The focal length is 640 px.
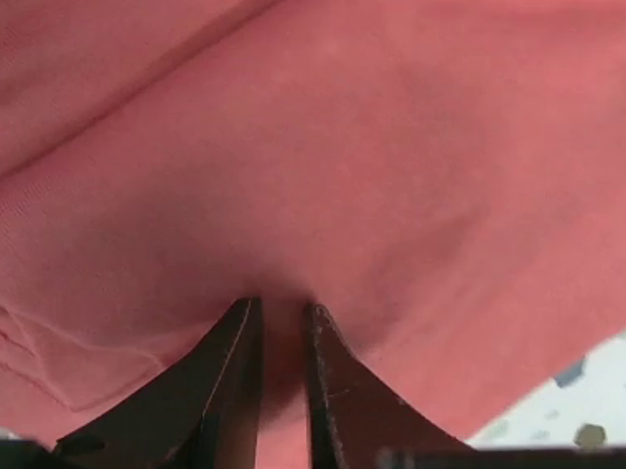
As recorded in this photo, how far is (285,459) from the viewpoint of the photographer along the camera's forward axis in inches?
7.19

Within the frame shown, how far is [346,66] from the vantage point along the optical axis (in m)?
0.13

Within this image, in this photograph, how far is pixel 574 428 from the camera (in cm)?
23.8

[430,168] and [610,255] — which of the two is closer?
[430,168]

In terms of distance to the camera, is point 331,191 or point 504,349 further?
point 504,349

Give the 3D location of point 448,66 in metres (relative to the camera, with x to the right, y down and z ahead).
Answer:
(0.029, -0.036, 0.137)

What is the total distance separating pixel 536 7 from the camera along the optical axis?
0.447ft

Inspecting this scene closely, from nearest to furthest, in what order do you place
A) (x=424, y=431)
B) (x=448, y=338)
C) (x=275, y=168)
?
1. (x=424, y=431)
2. (x=275, y=168)
3. (x=448, y=338)

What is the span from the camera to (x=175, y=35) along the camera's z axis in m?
0.12

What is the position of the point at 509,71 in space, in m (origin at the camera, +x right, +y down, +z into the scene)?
(0.044, -0.037, 0.142)

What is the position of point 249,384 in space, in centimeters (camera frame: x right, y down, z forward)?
(-1.2, 2.8, 12.2)

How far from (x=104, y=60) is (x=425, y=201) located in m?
0.08

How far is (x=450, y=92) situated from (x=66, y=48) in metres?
0.08

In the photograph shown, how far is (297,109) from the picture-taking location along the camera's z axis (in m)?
0.13

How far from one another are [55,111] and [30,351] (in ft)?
0.21

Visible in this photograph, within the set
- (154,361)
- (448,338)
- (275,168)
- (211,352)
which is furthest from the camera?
(448,338)

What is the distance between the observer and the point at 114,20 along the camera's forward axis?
4.60 inches

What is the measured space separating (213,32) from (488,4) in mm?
58

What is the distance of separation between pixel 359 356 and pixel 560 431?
115 millimetres

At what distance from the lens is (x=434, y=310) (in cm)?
16.6

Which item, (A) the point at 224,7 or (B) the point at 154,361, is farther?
(B) the point at 154,361

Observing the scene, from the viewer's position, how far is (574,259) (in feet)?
0.57

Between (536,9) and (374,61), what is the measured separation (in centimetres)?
3.9
